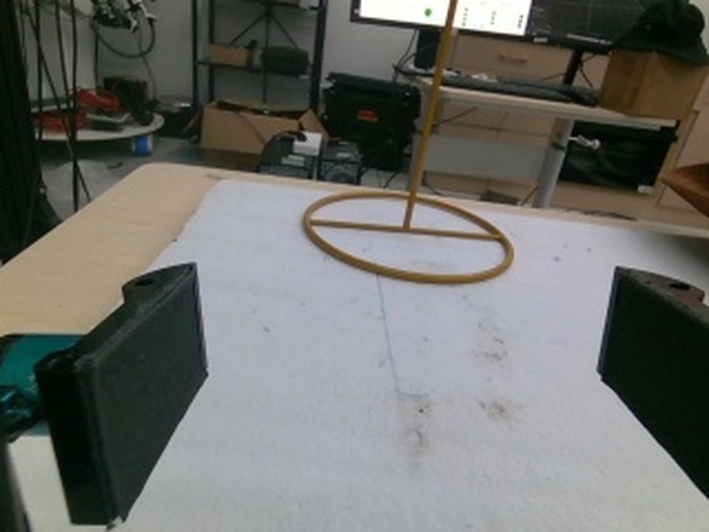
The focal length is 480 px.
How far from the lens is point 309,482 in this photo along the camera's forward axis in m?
0.166

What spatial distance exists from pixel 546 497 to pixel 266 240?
236 mm

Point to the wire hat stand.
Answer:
(408,233)

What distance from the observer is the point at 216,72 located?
3118 mm

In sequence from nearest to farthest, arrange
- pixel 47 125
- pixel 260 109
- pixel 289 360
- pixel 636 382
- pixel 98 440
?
pixel 98 440 → pixel 636 382 → pixel 289 360 → pixel 47 125 → pixel 260 109

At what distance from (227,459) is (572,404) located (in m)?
0.154

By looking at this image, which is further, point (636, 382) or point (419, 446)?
point (419, 446)

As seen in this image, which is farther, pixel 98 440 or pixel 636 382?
pixel 636 382

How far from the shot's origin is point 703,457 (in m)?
0.075

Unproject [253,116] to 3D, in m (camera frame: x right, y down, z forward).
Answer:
(-0.524, -0.777, 2.500)

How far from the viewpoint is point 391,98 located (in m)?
2.663

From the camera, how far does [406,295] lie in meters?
0.292

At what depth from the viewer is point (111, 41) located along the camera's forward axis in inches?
115.93

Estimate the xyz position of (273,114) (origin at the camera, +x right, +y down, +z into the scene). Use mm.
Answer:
(-443, -832, 2638)

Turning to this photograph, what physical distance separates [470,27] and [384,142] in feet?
3.820

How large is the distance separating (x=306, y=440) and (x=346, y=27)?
3.247 meters

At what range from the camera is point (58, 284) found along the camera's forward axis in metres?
0.272

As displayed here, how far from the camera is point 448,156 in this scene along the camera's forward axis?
2.048 metres
